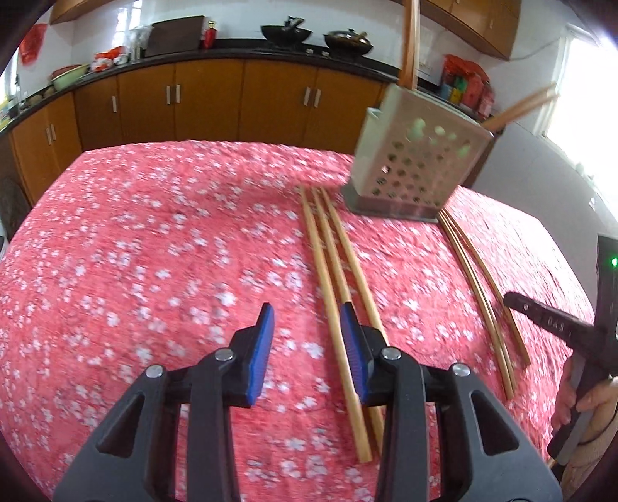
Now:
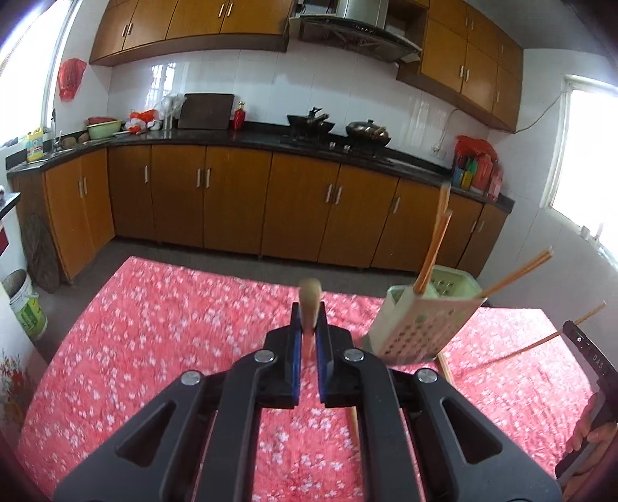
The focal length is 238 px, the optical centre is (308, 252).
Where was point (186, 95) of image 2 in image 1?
[153, 25]
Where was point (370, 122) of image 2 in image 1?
[350, 31]
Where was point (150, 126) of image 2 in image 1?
[116, 61]
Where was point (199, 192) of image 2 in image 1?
[170, 111]
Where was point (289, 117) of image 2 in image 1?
[262, 28]
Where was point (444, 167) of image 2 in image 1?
[431, 82]
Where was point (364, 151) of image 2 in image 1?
[344, 58]
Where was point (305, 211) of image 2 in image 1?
[282, 116]
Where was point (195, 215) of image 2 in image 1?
[167, 134]
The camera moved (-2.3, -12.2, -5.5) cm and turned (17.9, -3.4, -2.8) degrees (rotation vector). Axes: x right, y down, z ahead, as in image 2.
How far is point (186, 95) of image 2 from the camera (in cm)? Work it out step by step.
In image 1: (153, 25)
Lens distortion: too large to triangulate
Estimated depth ≈ 134.1 cm
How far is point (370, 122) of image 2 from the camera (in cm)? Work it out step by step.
In image 1: (350, 31)
Lens distortion: too large to triangulate
Estimated depth ≈ 136.8 cm
